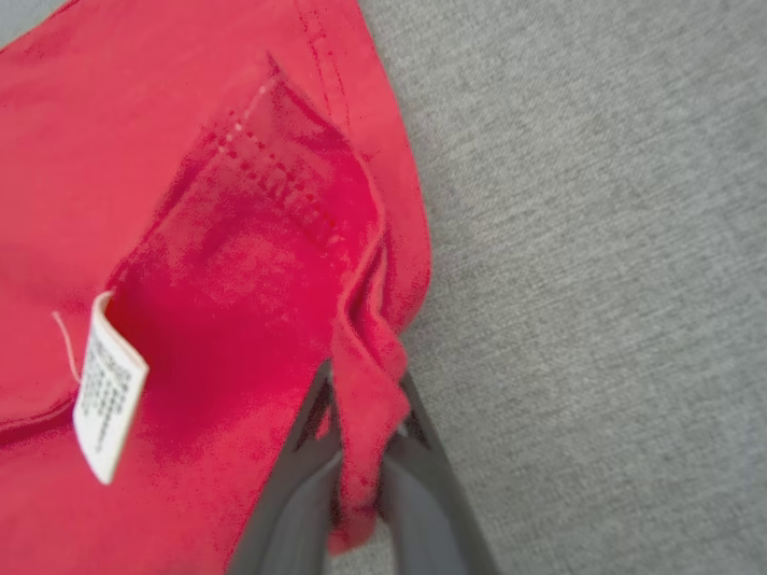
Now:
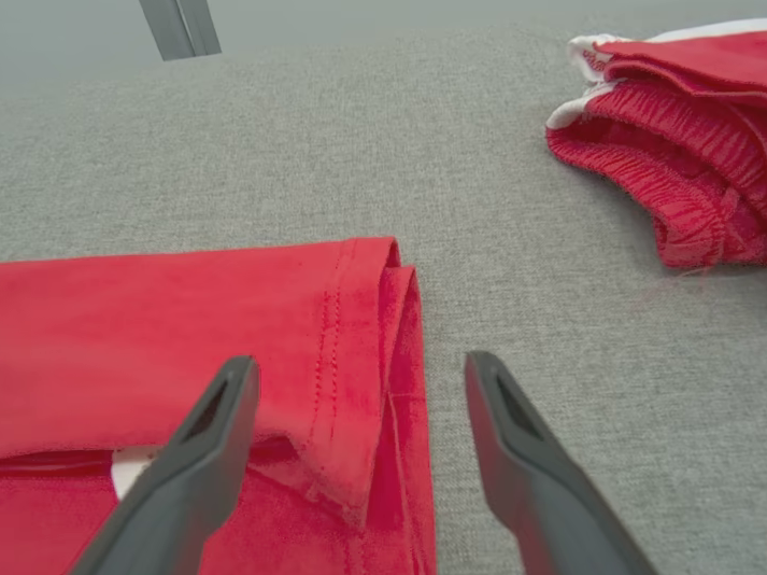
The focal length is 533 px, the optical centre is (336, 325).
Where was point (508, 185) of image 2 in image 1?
out of view
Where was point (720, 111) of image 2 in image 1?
out of view
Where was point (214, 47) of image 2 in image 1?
out of view
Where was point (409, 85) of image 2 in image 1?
out of view
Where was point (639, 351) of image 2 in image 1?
out of view
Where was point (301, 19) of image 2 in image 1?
out of view
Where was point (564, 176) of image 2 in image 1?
out of view
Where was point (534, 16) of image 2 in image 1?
out of view
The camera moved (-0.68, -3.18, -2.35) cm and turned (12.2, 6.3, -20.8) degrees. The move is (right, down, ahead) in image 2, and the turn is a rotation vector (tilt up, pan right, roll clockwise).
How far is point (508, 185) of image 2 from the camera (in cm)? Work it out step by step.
Match in image 1: out of view, so can't triangulate
Estimated depth ≈ 22.1 cm
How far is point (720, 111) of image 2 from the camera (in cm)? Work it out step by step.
Match in image 1: out of view, so can't triangulate
Estimated depth ≈ 16.6 cm
